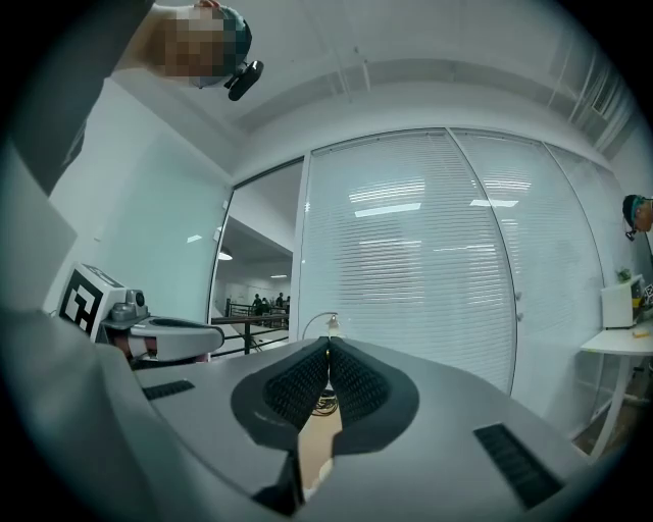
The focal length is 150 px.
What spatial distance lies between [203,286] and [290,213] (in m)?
1.572

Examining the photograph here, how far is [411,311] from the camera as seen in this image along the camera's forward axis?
0.592 m

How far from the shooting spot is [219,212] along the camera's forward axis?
4.062 feet

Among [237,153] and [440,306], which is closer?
[440,306]

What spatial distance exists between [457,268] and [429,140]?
87.0cm

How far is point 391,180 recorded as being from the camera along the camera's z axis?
783 mm

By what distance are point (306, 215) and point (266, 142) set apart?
1222 mm

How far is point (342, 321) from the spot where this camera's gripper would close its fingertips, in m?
0.631

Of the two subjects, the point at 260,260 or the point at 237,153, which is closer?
the point at 237,153

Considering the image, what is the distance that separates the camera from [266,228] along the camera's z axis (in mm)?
1940

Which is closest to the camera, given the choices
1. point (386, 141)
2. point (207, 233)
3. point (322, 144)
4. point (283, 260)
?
point (386, 141)

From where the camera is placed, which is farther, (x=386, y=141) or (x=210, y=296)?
(x=210, y=296)

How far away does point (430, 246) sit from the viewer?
62.7 centimetres

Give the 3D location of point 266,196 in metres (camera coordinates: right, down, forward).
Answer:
(-0.802, -0.854, 1.885)

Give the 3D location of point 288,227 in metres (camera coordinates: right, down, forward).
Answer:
(-0.603, -0.504, 2.315)

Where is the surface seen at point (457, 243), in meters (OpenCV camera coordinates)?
(0.596, -0.079, 0.579)

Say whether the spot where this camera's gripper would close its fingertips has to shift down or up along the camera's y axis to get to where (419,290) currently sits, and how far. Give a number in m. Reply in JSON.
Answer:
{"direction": "down", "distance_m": 0.075}

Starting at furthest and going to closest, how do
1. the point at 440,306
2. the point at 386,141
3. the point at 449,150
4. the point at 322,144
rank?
the point at 322,144
the point at 386,141
the point at 449,150
the point at 440,306

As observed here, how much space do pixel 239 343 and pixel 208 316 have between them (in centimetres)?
78.9

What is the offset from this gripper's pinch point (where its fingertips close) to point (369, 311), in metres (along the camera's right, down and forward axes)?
(0.198, 0.176, 0.551)

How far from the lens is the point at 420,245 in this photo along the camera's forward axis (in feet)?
2.115

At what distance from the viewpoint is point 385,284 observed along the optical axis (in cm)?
66.3

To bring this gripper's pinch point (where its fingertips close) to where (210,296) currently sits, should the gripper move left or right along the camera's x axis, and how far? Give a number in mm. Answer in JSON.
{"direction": "left", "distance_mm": 982}

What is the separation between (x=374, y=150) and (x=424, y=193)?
474mm

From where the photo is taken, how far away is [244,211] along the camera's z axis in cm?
160.4

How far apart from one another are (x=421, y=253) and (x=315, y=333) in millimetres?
624

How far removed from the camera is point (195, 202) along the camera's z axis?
1.026 metres
